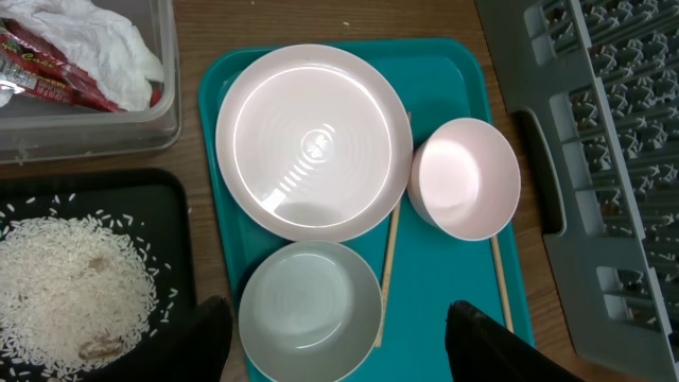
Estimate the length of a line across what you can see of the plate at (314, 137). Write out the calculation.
Actual span ≈ 18.5 cm
Edges: (216, 140), (412, 145)
Span in pixels = sqrt((412 - 216)^2 + (145 - 140)^2) = 196 px
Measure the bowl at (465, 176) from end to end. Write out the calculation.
Actual span ≈ 11.5 cm
Edges: (441, 229), (493, 126)
Span in pixels = sqrt((493 - 441)^2 + (229 - 126)^2) = 115 px
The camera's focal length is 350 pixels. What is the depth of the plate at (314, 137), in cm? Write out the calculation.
Distance = focal length * actual span / span in pixels = 350 * 18.5 / 196 = 33.0 cm
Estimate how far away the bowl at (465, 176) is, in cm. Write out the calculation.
Distance = focal length * actual span / span in pixels = 350 * 11.5 / 115 = 35.0 cm
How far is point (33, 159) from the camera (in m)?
0.269
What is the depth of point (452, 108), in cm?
38.9
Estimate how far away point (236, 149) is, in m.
0.308
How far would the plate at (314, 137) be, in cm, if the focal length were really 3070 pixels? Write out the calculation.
Distance = focal length * actual span / span in pixels = 3070 * 18.5 / 196 = 289.8 cm
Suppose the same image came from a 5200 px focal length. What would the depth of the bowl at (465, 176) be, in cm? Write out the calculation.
Distance = focal length * actual span / span in pixels = 5200 * 11.5 / 115 = 520.0 cm
